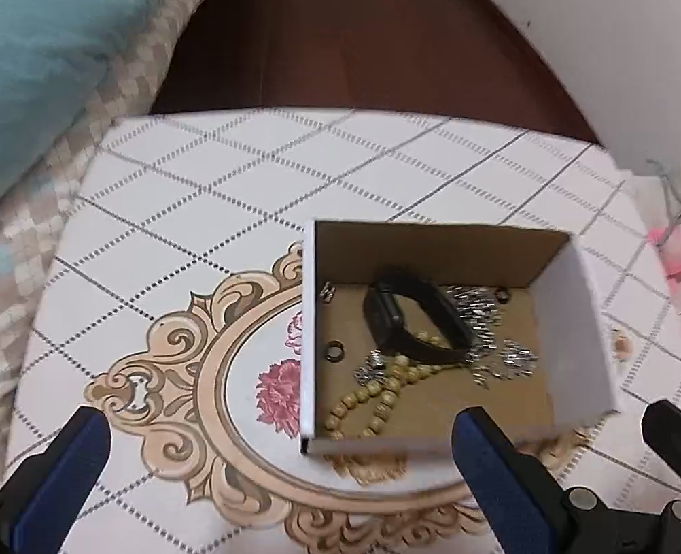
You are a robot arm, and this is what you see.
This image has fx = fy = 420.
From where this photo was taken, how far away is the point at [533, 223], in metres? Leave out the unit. 0.34
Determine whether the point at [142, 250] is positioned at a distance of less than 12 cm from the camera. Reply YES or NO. NO
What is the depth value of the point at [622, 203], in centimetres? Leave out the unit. 37
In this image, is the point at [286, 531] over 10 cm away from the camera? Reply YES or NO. YES
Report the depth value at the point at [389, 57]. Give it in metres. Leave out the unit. 1.23
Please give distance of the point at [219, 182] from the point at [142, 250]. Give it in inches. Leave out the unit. 3
